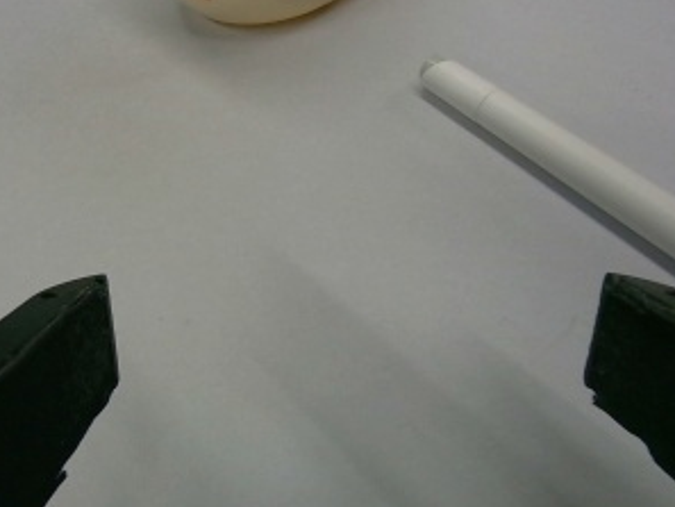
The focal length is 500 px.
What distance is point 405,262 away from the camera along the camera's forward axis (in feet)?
0.483

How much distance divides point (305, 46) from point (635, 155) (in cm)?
12.6

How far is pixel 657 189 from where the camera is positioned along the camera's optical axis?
0.142 meters

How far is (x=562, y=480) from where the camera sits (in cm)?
11.4

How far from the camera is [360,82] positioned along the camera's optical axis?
7.39 inches

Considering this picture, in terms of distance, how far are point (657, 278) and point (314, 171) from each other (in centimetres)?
10.4

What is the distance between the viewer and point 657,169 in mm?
153

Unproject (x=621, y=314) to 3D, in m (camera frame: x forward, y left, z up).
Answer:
(0.082, -0.046, -0.010)

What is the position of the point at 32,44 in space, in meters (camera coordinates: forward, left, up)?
(0.233, 0.150, 0.103)

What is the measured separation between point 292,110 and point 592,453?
14.3cm

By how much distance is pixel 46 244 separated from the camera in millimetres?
168

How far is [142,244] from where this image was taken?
16.3 cm

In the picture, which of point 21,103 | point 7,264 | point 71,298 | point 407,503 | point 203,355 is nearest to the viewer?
point 71,298

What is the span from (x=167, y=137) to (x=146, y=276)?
6.1 centimetres

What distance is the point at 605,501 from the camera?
112mm

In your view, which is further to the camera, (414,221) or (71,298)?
(414,221)

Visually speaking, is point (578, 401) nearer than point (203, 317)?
Yes
